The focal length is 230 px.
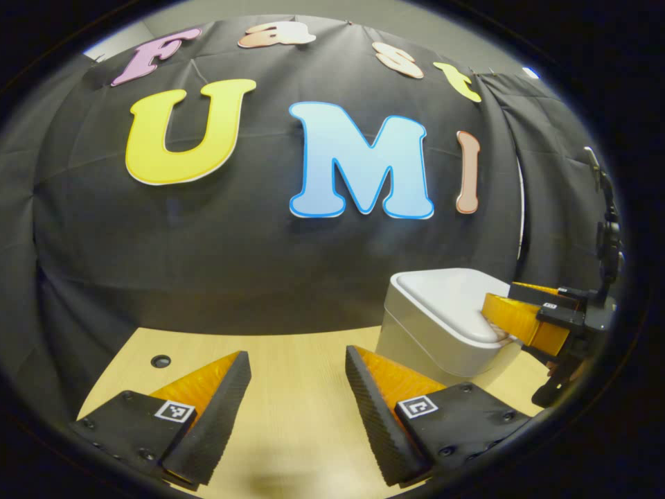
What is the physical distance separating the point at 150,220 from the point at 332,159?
1.466ft

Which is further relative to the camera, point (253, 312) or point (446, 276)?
point (253, 312)

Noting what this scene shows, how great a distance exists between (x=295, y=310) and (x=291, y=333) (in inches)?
3.48

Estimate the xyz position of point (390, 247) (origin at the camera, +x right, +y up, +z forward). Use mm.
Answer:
(147, 5, 542)

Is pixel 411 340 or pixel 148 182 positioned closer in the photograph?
pixel 411 340

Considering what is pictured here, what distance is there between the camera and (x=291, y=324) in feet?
1.77

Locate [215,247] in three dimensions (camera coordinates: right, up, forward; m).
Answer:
(-0.254, 0.005, 0.433)

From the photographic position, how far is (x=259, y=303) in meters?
0.50

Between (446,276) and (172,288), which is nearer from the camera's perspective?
(446,276)

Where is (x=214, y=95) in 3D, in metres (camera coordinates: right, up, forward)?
(-0.246, 0.407, 0.329)

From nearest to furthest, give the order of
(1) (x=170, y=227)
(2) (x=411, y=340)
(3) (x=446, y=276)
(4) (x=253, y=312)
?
(2) (x=411, y=340) → (3) (x=446, y=276) → (1) (x=170, y=227) → (4) (x=253, y=312)

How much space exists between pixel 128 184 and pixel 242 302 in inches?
17.60

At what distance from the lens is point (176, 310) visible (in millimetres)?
448

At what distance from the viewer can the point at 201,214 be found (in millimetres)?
404

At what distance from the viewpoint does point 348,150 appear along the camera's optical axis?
45.3cm

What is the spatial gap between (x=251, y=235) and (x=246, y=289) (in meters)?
0.15

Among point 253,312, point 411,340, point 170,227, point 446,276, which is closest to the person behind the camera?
point 411,340

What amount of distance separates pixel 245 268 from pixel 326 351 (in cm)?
31.0

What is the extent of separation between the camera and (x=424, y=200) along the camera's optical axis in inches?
21.16

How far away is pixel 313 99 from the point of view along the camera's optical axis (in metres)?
0.41

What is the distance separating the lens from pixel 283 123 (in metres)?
0.40

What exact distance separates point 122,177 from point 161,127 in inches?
6.67

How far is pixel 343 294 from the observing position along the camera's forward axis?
1.794 ft
